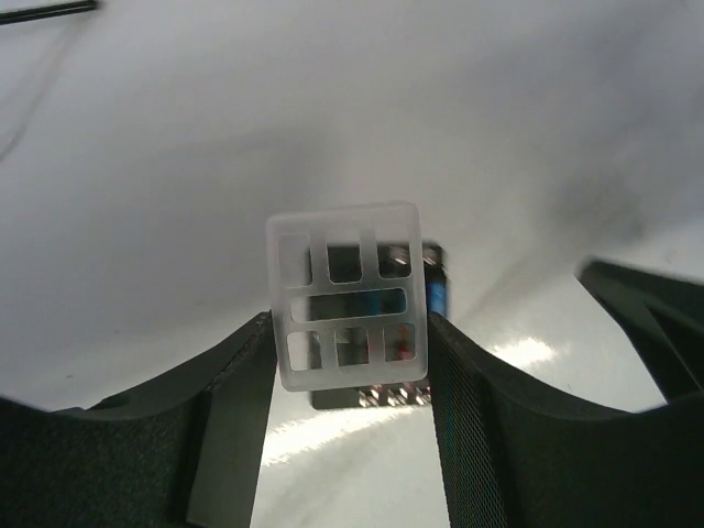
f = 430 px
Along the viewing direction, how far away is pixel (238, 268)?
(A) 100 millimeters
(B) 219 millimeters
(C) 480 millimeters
B
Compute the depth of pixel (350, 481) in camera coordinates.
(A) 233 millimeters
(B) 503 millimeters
A
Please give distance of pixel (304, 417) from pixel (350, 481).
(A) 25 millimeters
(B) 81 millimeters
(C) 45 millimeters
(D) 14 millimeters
C
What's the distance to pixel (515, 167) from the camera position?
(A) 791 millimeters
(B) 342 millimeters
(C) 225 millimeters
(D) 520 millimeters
C
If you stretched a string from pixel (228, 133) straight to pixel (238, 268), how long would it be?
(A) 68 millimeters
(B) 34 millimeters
A
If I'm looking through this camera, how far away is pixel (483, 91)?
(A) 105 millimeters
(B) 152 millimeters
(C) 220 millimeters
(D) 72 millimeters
C
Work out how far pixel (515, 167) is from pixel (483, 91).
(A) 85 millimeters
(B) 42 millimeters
B
